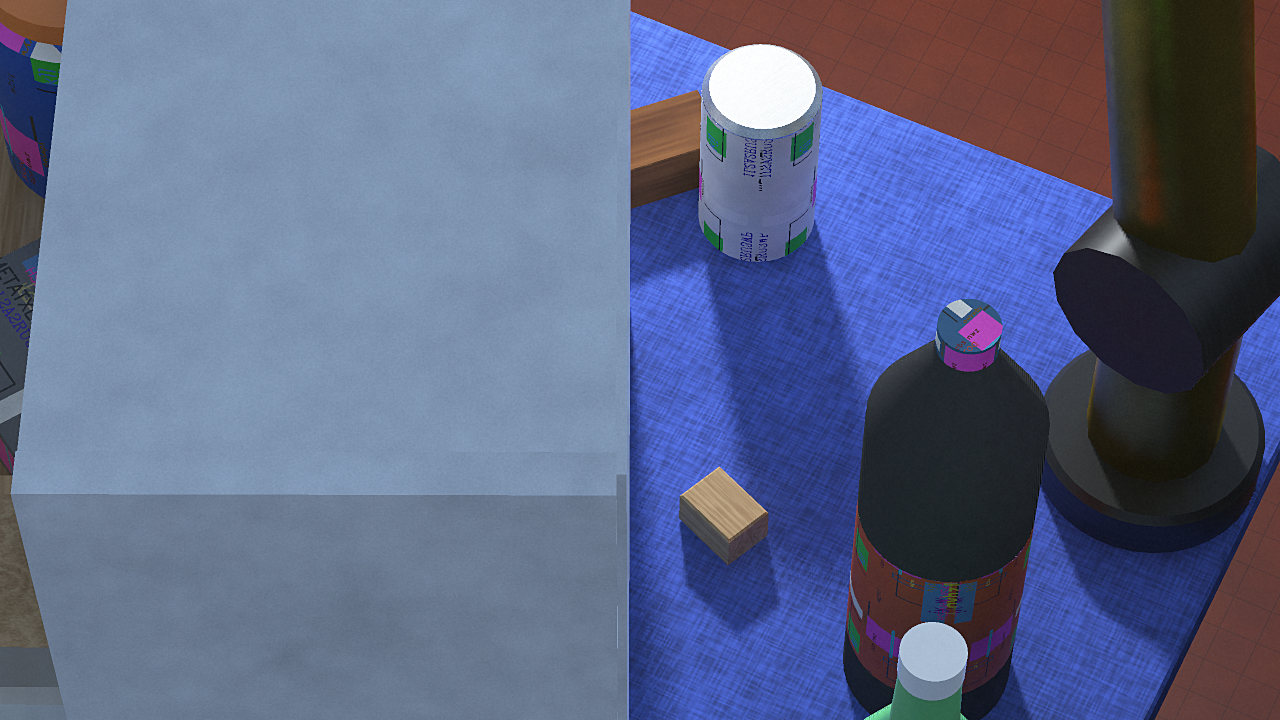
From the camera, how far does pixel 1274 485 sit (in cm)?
284.8

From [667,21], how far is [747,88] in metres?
1.038

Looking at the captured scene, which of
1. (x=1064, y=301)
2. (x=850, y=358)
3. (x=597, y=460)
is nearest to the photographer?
(x=597, y=460)

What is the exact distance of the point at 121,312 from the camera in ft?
4.453

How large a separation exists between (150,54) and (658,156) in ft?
2.466

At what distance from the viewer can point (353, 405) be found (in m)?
1.335

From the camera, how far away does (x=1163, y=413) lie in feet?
6.486

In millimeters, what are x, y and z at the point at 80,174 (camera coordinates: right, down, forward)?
(-205, -68, 1392)

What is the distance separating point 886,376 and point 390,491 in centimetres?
54.3

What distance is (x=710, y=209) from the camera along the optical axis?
6.992 ft

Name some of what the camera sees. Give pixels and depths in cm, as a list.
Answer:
- can (759, 152): 206.5 cm
- block (723, 515): 203.0 cm

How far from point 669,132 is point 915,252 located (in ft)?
0.510

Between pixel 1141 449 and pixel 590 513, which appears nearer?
pixel 590 513

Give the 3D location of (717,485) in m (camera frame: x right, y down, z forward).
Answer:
(0.042, 0.067, 2.040)

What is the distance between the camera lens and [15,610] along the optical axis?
1435 millimetres

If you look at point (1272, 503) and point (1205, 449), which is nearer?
point (1205, 449)

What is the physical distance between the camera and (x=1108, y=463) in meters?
2.036

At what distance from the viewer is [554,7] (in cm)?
143.7
